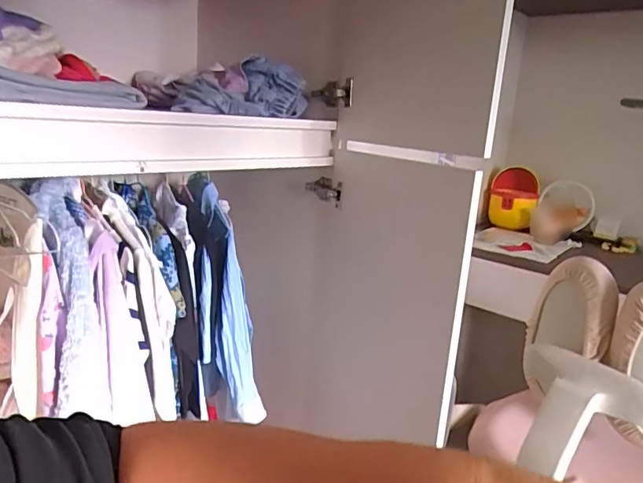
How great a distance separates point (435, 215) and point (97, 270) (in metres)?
0.74

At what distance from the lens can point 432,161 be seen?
106.3 cm

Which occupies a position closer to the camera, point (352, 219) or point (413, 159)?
point (413, 159)

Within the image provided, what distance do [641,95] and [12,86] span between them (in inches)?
65.58

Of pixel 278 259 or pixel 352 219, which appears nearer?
pixel 352 219

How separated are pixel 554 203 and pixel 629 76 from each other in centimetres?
47.3

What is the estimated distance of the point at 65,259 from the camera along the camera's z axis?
0.91 metres

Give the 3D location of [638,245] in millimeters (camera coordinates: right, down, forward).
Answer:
(979, 13, 1568)

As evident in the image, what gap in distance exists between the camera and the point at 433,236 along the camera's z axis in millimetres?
1271

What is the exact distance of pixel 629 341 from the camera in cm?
92.6

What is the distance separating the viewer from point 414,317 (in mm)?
1504

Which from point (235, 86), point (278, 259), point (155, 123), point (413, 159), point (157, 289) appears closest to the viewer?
point (155, 123)

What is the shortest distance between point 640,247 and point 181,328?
4.533 feet

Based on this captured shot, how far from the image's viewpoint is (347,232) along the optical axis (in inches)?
52.35

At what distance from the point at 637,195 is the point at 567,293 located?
0.93 metres

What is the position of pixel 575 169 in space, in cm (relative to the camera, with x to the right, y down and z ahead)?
(88.3, -25.1, 177.0)

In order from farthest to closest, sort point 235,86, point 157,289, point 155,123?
point 235,86 > point 157,289 > point 155,123

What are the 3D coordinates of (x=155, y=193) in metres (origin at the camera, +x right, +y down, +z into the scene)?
(-0.400, -0.114, 1.223)

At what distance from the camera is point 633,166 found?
1698mm

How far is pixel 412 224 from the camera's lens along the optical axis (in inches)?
49.20

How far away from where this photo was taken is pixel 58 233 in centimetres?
90.7

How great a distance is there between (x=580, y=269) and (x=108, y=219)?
94.5 centimetres
